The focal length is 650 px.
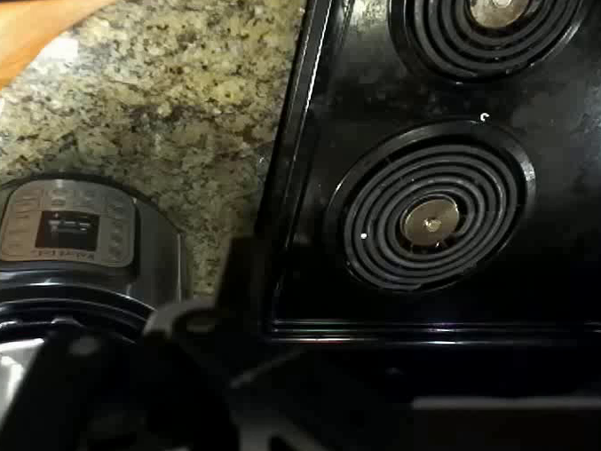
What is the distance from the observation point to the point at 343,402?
8.9 centimetres

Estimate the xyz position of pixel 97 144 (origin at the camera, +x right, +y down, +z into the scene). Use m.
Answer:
(-0.193, -0.078, 0.622)

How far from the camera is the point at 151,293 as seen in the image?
53.3cm

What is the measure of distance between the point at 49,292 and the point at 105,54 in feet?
0.709

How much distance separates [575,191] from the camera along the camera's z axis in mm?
705

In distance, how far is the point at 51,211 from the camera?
1.761ft

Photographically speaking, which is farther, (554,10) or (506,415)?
(554,10)

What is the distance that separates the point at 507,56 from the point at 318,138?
186mm

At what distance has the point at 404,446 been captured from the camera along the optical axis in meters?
0.079

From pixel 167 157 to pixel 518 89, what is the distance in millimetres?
345

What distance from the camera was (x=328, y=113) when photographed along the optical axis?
0.586 metres

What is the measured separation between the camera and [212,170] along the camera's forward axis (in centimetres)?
66.2

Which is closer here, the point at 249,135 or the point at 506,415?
the point at 506,415

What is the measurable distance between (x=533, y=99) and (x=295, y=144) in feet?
0.767

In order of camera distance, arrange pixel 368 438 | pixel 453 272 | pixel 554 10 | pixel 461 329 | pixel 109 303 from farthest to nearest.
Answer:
pixel 461 329
pixel 453 272
pixel 554 10
pixel 109 303
pixel 368 438

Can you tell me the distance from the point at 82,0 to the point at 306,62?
191 millimetres

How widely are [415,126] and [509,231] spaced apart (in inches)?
7.36

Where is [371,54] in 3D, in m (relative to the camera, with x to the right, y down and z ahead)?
(0.061, -0.148, 0.556)

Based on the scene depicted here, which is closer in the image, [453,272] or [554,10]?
[554,10]

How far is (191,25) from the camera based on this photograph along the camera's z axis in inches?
22.24

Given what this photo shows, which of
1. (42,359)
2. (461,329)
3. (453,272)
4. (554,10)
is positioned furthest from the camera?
(461,329)

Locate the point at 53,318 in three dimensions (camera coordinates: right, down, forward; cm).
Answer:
(-18.0, 6.7, 48.4)

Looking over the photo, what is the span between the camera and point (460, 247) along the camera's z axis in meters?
0.709
